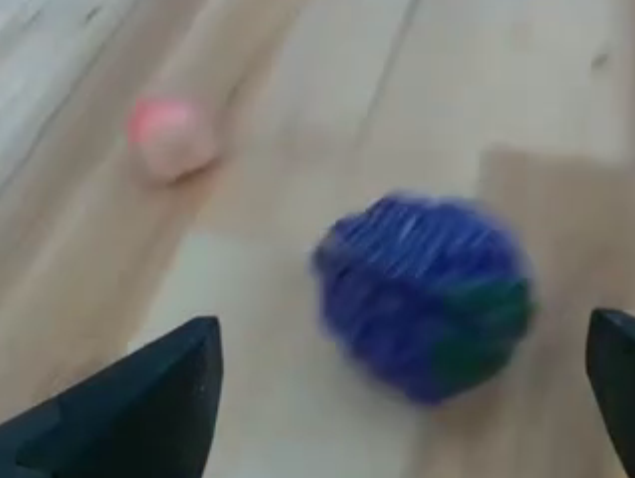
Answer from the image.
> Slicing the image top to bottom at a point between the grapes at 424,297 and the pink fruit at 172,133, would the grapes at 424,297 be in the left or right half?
Right.
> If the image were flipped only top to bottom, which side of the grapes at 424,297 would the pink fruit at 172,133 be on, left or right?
Left.
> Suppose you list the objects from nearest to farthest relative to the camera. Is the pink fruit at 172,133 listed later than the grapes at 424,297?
Yes.
